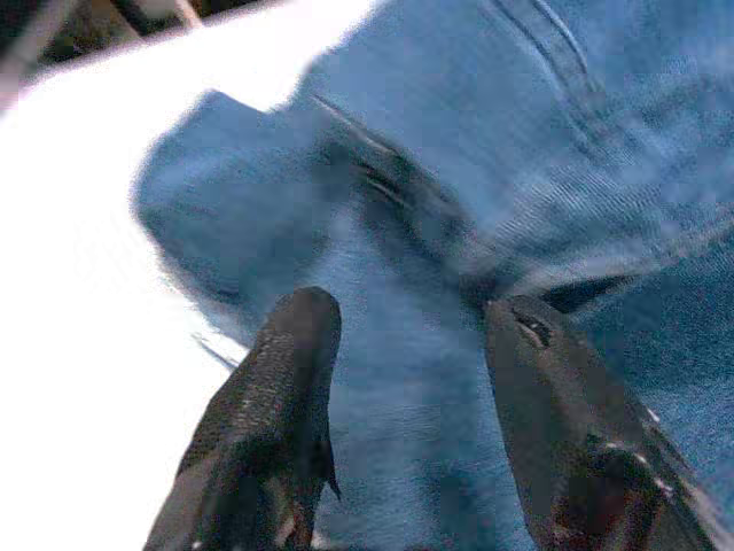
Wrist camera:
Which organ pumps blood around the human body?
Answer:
The heart pumps blood around the human body.
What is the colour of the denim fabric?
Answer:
Blue
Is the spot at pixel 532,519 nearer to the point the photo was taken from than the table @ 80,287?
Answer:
Yep
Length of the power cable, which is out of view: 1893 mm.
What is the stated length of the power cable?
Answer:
1893 mm
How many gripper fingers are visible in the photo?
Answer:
Two gripper fingers are visible.
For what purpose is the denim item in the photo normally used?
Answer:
It is normally worn as clothing.
